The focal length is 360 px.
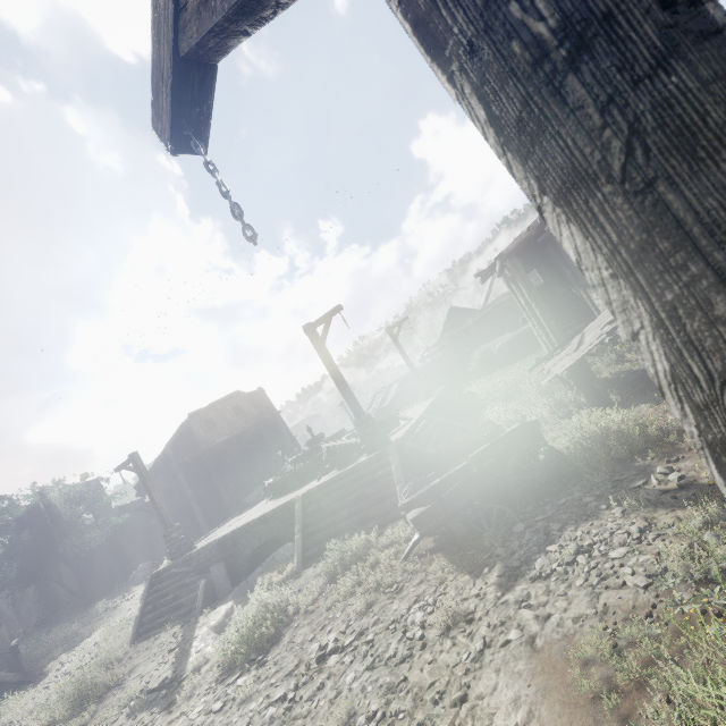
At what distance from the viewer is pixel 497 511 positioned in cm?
650

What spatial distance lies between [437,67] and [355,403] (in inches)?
444

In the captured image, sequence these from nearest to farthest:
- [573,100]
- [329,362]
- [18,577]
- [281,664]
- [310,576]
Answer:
[573,100]
[281,664]
[310,576]
[329,362]
[18,577]

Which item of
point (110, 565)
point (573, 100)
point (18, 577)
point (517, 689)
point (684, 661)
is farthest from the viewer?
point (110, 565)

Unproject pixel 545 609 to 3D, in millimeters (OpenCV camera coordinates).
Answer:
(2043, 2769, 4074)

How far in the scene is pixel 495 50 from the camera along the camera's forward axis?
1.88ft

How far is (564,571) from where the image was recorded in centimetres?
443

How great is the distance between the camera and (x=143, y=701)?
25.2 feet

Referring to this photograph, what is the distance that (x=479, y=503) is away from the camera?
23.6ft

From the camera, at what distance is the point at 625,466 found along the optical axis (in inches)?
231

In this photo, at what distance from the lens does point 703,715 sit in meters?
2.34

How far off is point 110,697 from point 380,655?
900 cm

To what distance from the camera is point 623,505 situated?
4.94 m

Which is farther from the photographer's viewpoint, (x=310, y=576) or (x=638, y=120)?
(x=310, y=576)

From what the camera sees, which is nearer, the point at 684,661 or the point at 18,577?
the point at 684,661

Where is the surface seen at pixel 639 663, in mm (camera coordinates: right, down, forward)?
(2292, 2489, 3012)

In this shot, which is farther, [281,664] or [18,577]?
[18,577]

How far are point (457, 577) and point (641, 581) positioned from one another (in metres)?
2.59

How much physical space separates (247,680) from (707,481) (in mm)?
7598

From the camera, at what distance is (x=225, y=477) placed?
1180 inches

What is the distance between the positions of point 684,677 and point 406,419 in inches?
481

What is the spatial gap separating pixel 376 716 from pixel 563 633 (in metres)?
2.23

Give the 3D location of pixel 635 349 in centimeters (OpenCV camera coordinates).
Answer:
(46, -2, 61)
